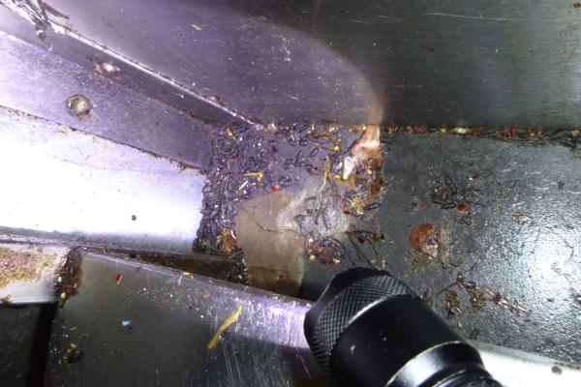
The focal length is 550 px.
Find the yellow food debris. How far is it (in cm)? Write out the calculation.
Location: (224, 328)
Edge pixels: (208, 348), (241, 307)
Size in the image = sqrt((241 - 208)^2 + (348 - 307)^2) = 53 px
Actual size ≈ 2.1 cm
Distance from the camera = focal length * actual size / size in the image = 550 * 2.1 / 53 = 21.8 cm
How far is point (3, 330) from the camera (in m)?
0.246
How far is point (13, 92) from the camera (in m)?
0.271
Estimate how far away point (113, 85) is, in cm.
30.8
